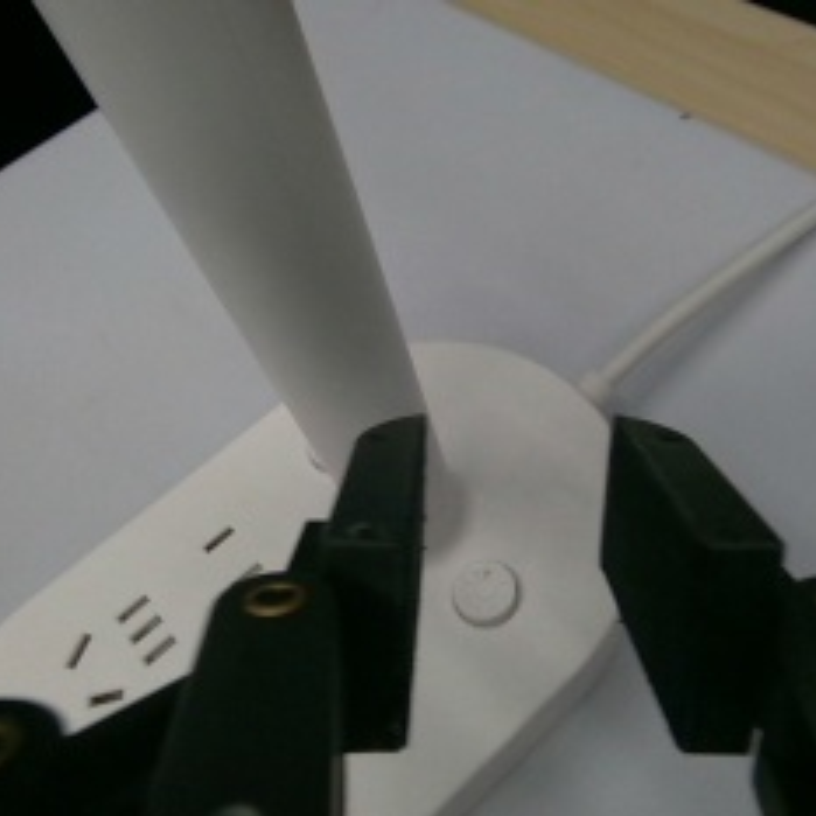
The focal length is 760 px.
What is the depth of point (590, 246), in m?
0.25
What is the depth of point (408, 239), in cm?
26.5
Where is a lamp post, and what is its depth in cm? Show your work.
Location: (260, 211)
Edges: (184, 241), (339, 146)
Size in the image = √((339 - 184)² + (241 - 146)²) = 182 px
True size ≈ 2.2 cm
Distance from the camera = focal length · true size / size in the image = 760 · 2.2 / 182 = 9.2 cm
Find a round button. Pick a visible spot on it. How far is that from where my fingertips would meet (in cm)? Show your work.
Where the fingertips would meet: at (500, 464), depth ≈ 11.2 cm
Round button: at (488, 590), depth ≈ 16.1 cm
Ahead = object depth - fingertip depth = 16.1 - 11.2 = 4.9 cm
Right of the fingertips ≈ 0.1 cm
Down from the fingertips ≈ 2.9 cm
Total distance = √(ahead² + right² + down²) = √(4.9² + 0.1² + 2.9²) = 5.7 cm
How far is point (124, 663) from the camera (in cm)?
16.8
